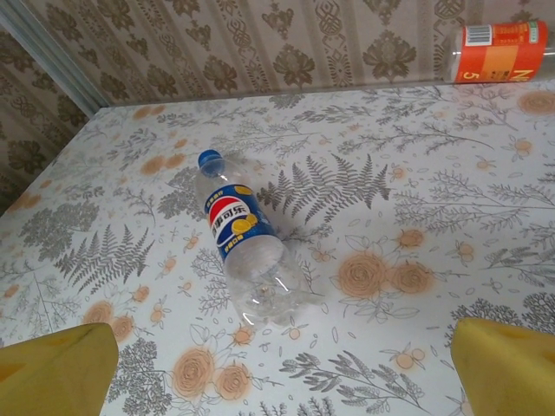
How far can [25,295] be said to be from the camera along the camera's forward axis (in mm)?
433

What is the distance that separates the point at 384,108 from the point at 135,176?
37.3 centimetres

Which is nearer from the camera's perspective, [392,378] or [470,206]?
[392,378]

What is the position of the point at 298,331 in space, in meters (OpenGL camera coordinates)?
(0.016, -0.106, -0.289)

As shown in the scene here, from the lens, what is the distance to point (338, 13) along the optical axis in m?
0.428

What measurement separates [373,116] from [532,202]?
199 millimetres

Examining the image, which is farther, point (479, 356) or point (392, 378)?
point (392, 378)

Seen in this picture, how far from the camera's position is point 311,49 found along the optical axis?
1.583 feet

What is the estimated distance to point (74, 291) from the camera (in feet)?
1.342

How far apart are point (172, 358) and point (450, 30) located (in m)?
0.470

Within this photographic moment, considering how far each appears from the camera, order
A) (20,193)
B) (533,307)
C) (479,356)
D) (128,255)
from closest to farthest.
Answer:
(479,356) < (533,307) < (128,255) < (20,193)

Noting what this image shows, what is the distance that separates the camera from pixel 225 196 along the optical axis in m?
0.333

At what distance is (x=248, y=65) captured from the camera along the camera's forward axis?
0.544 meters

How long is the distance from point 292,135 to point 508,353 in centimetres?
40.1

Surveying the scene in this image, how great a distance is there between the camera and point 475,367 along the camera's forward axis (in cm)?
8.4

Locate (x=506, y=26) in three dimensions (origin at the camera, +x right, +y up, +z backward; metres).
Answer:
(0.234, 0.188, -0.347)

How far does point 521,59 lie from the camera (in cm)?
34.1

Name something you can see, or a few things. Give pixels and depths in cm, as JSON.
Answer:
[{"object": "bottle", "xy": [240, 235], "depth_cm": 29.5}, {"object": "back wall", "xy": [347, 39], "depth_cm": 45.1}]
